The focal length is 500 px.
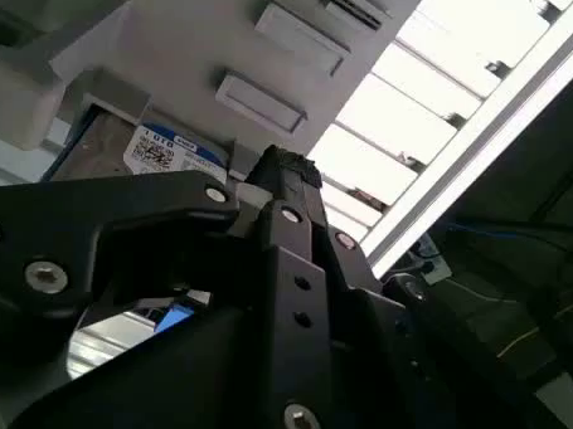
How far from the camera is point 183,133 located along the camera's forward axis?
310 millimetres

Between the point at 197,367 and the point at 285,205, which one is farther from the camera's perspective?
the point at 285,205

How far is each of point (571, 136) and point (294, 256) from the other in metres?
1.334

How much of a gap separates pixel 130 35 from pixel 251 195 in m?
0.203

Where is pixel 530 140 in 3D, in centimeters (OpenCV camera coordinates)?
(58.7, -17.9, 123.8)

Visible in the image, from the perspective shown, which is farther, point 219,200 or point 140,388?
point 219,200

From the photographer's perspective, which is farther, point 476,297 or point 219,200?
point 476,297

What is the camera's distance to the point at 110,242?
88mm

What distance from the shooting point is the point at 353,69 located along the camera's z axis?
12.01 inches

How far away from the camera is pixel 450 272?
143.8cm

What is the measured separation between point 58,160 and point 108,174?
1.00 inches

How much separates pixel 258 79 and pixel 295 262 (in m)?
0.226

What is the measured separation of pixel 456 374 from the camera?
0.101 meters

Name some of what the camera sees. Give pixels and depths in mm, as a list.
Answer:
- tray [180,11]: 281 mm

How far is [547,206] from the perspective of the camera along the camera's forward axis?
1.313 metres

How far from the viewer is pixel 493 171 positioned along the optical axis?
1284 millimetres

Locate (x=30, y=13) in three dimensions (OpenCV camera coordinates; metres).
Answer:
(-0.148, -0.117, 0.276)

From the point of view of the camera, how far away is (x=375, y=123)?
33.3cm
